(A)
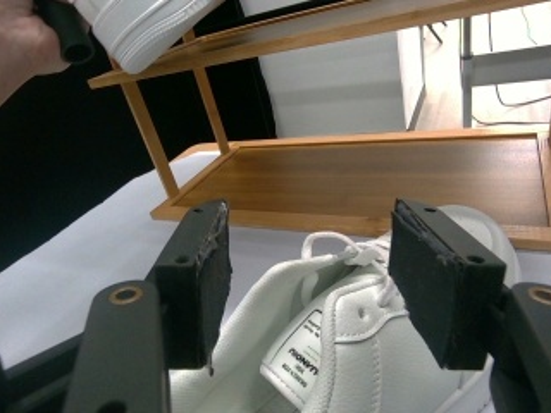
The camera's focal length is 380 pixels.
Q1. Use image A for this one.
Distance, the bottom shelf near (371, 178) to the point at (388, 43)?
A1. Close to 150.8 centimeters.

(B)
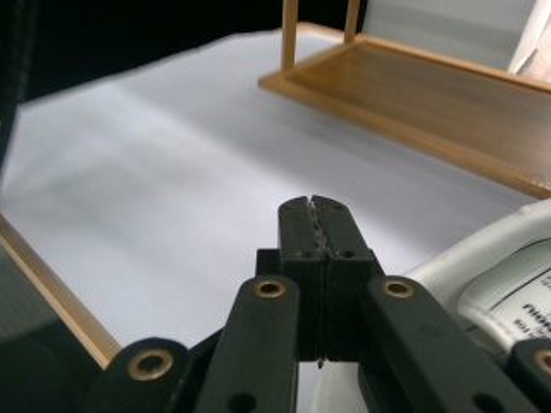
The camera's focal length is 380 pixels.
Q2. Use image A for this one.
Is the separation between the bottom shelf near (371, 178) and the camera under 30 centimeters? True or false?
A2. False.

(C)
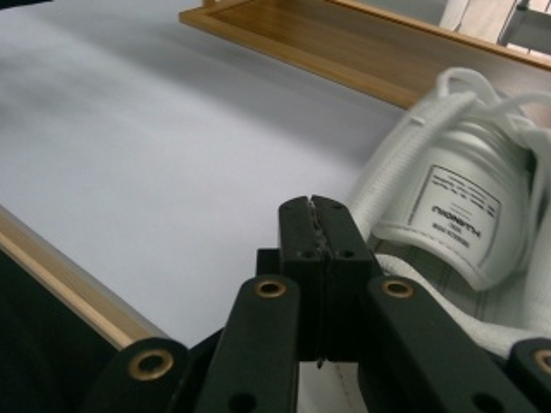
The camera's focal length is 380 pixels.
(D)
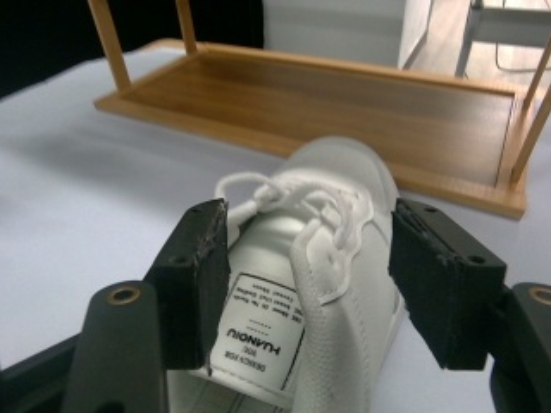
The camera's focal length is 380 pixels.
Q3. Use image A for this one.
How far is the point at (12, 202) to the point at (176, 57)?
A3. That's roughly 96.0 centimeters.

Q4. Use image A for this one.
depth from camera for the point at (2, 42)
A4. Estimated at 23.7 centimeters.

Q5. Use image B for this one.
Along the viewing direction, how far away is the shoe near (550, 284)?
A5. 14.9 centimeters.

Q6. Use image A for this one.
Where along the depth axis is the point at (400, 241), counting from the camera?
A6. The point at (400, 241) sits about 9.6 centimeters away.

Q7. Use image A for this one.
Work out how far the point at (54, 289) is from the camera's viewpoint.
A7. The point at (54, 289) sits about 42.6 centimeters away.

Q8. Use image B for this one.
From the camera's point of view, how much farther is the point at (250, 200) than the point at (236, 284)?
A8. Around 5.9 centimeters deeper.

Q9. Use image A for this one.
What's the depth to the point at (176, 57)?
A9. Approximately 38.6 centimeters.

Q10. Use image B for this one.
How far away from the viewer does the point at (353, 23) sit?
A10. Approximately 51.4 centimeters.

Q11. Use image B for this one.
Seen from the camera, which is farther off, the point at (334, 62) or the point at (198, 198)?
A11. The farther one is the point at (334, 62).

